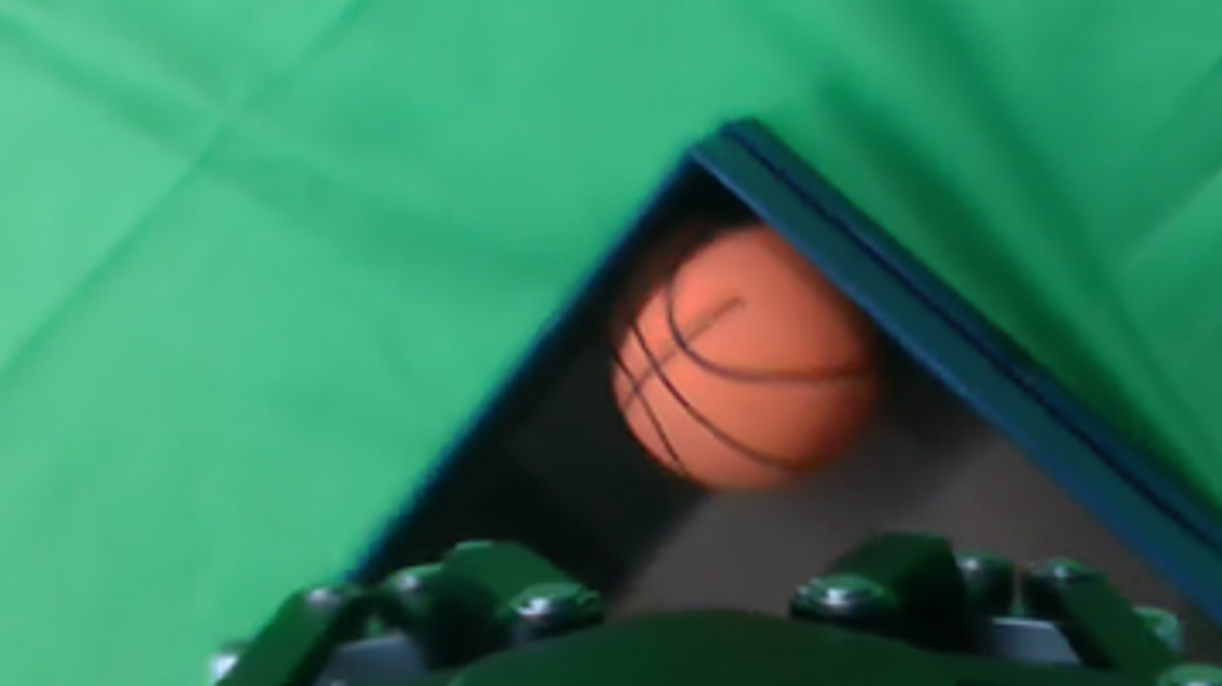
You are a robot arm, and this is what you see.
Q1. Please work out how wide the orange basketball at column 749, row 380 is. (in cm) Don't use digits.
A1. five centimetres

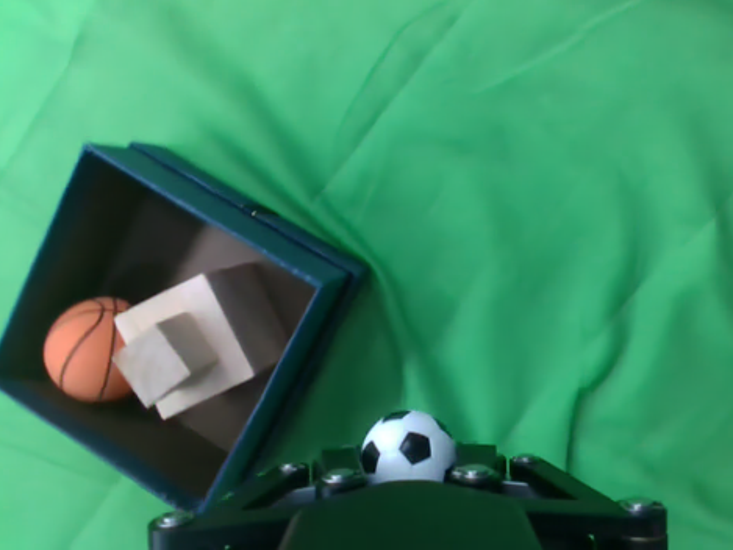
Q2. Please work out how wide the box at column 153, row 224 is. (in cm) Don't use digits.
A2. sixteen centimetres

